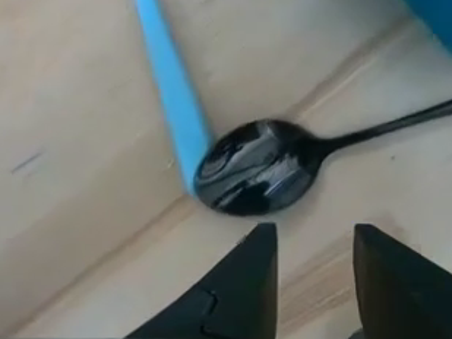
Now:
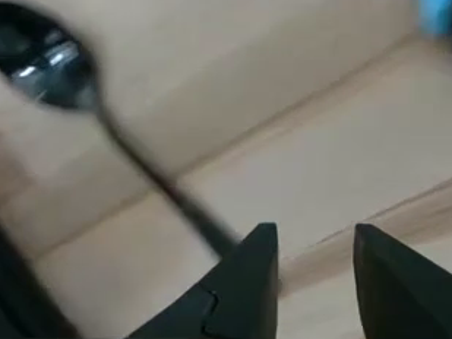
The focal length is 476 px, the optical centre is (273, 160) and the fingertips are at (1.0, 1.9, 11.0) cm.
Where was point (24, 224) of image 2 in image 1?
out of view
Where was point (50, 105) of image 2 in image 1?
out of view
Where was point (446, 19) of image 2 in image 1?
[195, 188]
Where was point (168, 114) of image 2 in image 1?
out of view
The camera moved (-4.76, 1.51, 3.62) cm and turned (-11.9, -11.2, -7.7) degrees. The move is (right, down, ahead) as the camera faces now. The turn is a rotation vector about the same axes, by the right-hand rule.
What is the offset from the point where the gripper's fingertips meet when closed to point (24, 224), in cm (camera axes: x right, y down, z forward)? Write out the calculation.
Match in image 1: out of view, so can't triangulate
Depth ≈ 23.3 cm
Right of the camera = (x − centre x) × depth ÷ focal length = (24 − 273) × 23.3 ÷ 476 = -12.2 cm
Down from the camera = (y − centre y) × depth ÷ focal length = (224 − 160) × 23.3 ÷ 476 = 3.1 cm
From the fingertips = (right, down, depth) − fingertips = (-12.2, 3.1, 23.3) − (1.0, 1.9, 11.0) = (-13.2, 1.2, 12.3) cm
Between the fingers? no
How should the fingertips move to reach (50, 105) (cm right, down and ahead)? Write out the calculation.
Match in image 1: out of view, so can't triangulate
Depth ≈ 20.3 cm
Right of the camera = (x − centre x) × depth ÷ focal length = (50 − 273) × 20.3 ÷ 476 = -9.5 cm
Down from the camera = (y − centre y) × depth ÷ focal length = (105 − 160) × 20.3 ÷ 476 = -2.3 cm
From the fingertips = (right, down, depth) − fingertips = (-9.5, -2.3, 20.3) − (1.0, 1.9, 11.0) = (-10.5, -4.2, 9.3) cm
Between the fingers? no
